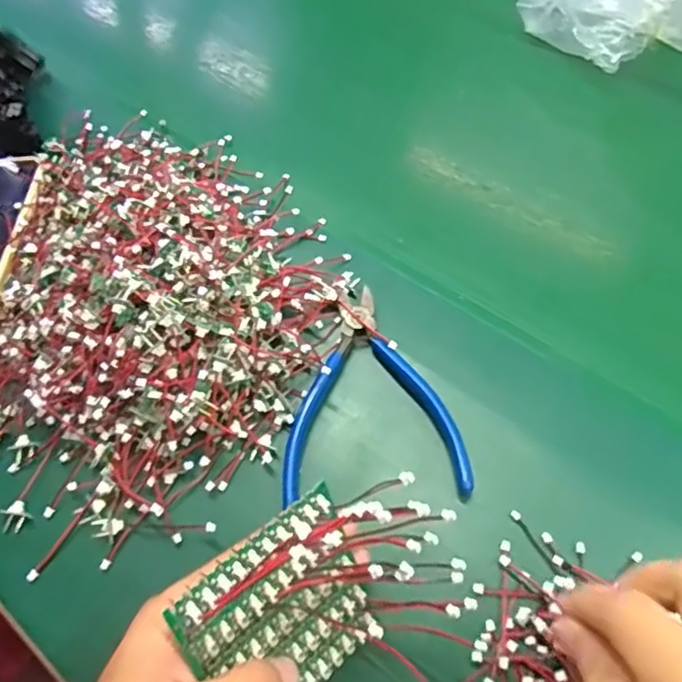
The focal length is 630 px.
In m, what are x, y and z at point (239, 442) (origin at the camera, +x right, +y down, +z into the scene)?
(-0.059, 0.059, 0.372)

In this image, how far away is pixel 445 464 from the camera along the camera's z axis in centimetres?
36.5

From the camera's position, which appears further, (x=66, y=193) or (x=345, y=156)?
(x=345, y=156)

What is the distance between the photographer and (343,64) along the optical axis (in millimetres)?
1421

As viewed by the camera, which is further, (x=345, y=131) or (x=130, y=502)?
(x=345, y=131)

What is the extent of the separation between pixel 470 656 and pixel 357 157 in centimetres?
138.0

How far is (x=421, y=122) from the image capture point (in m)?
1.46

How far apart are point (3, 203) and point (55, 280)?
4.87 inches

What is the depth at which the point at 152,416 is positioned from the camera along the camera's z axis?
1.163 ft

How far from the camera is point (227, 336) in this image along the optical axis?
1.216 feet

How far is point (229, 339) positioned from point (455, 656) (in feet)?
0.66

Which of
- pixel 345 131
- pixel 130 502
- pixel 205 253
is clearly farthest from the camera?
pixel 345 131

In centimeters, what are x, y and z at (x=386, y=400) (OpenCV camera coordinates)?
(2.8, 3.5, 38.2)

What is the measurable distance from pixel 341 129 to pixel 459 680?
1.43m

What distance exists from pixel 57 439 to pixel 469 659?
256mm

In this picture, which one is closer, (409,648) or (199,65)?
(409,648)

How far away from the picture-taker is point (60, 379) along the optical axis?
0.37m

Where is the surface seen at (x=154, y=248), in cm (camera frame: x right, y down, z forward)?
(-11.5, -5.8, 38.7)

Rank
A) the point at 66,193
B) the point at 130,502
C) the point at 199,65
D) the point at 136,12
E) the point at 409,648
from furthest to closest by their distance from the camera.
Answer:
the point at 199,65 → the point at 136,12 → the point at 66,193 → the point at 130,502 → the point at 409,648

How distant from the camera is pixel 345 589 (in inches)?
11.80

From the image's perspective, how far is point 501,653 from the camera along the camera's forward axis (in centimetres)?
30.6

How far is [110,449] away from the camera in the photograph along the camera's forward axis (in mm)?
366

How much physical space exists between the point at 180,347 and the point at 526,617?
22.9 centimetres
